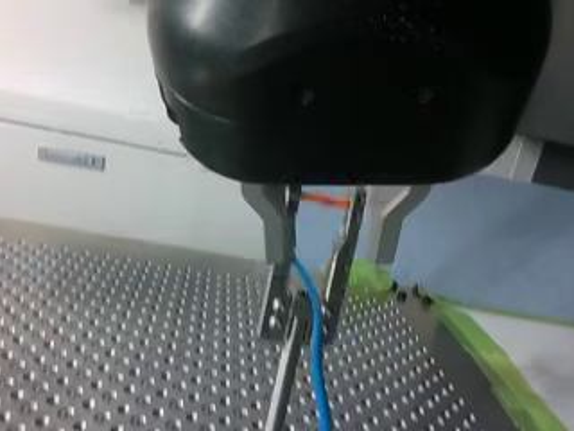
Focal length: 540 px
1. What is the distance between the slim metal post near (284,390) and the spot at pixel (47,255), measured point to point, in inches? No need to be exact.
14
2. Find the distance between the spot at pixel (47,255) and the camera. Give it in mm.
511
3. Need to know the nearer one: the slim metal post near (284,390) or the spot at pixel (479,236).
slim metal post near (284,390)
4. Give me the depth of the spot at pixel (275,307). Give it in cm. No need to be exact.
21
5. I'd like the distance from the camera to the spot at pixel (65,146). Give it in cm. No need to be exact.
101
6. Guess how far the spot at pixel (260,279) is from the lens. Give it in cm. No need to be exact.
57
